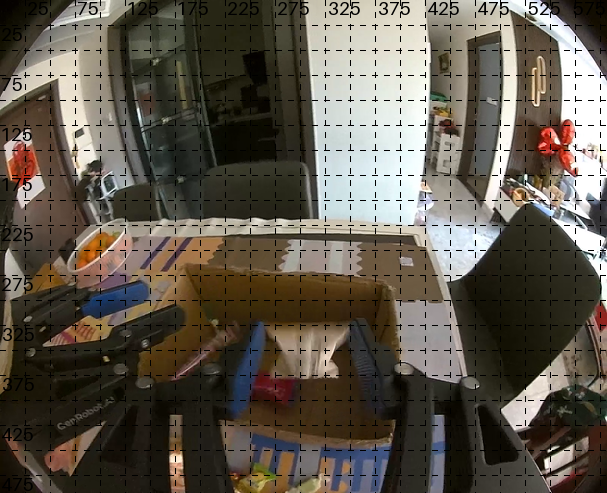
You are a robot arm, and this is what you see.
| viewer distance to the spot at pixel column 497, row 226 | 70.4 inches |
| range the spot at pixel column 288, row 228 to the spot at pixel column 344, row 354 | 13.7 inches |
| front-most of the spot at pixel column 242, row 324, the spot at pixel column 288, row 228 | the spot at pixel column 242, row 324 |
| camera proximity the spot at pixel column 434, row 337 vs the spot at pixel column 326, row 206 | the spot at pixel column 434, row 337 |
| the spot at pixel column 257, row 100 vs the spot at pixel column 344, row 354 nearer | the spot at pixel column 344, row 354 |
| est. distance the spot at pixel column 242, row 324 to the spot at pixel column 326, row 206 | 46.1 inches |
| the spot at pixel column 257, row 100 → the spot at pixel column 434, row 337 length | 142.4 inches |
